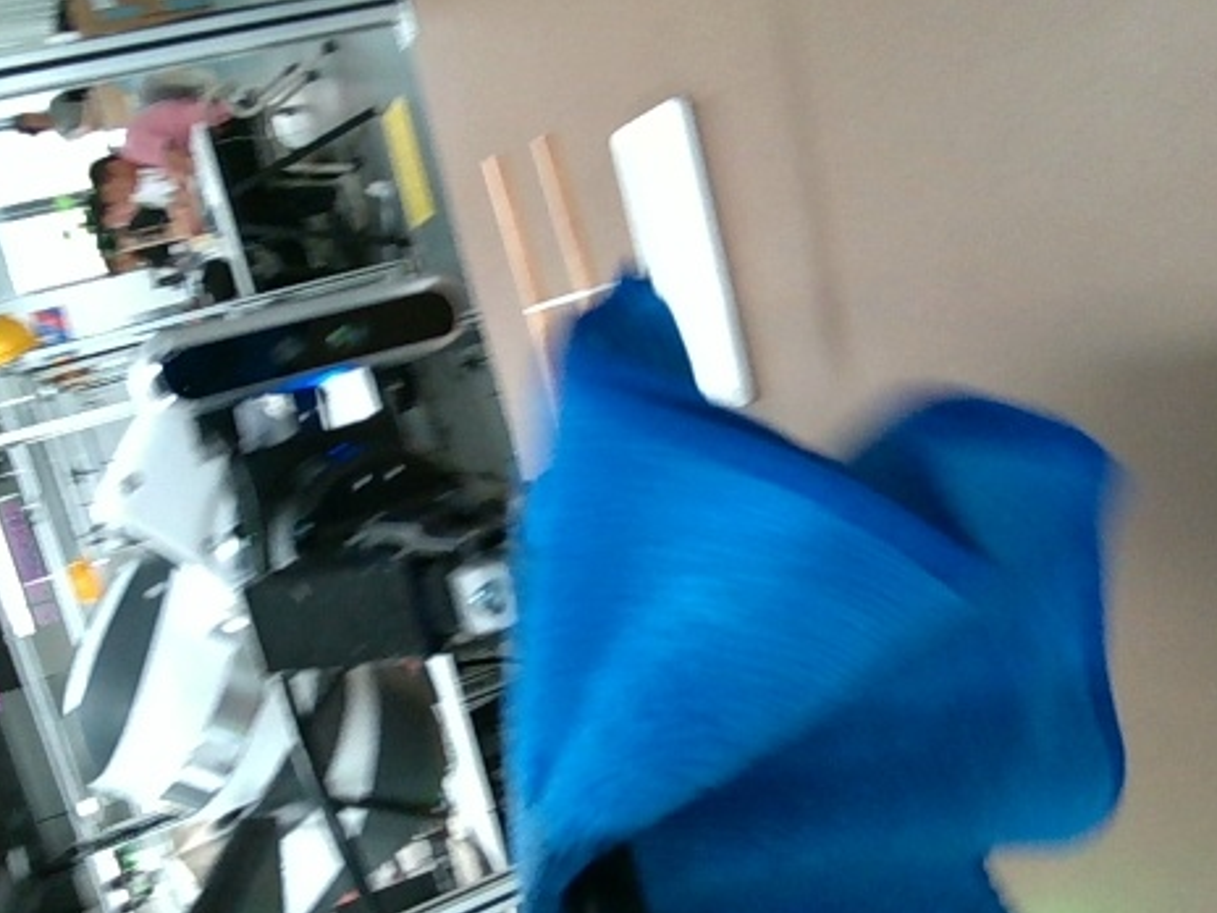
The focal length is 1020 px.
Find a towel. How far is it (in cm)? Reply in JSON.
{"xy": [803, 654], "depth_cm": 13.9}
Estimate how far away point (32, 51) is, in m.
1.09
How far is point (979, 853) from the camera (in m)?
0.15
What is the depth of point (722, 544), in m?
0.14
